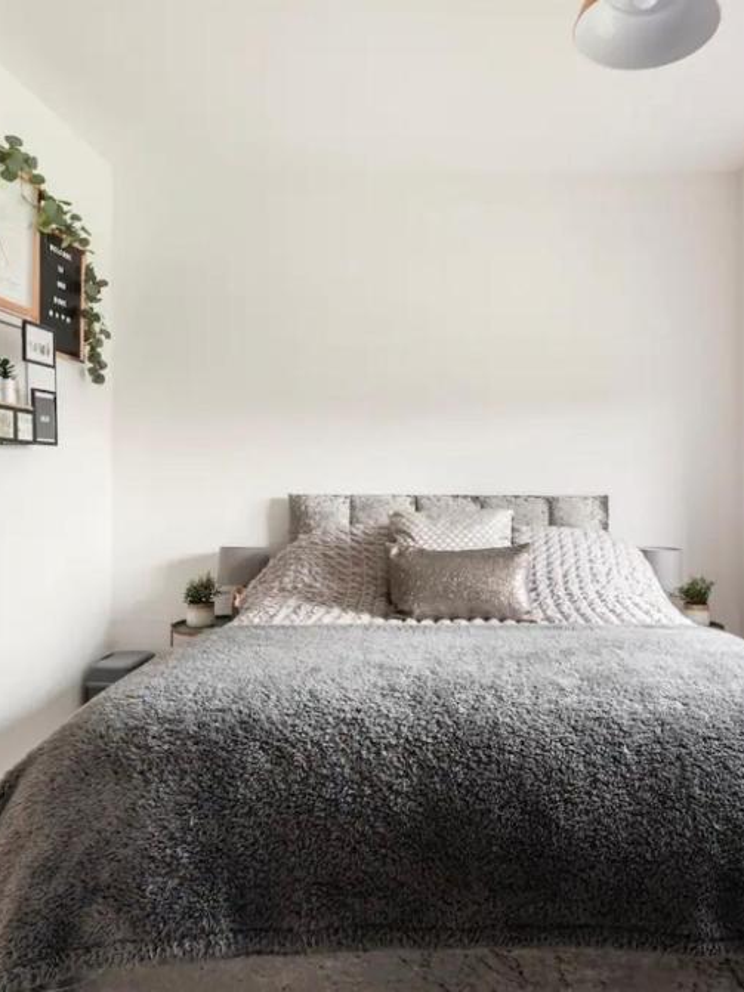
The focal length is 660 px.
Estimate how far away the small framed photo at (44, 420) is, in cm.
232.9
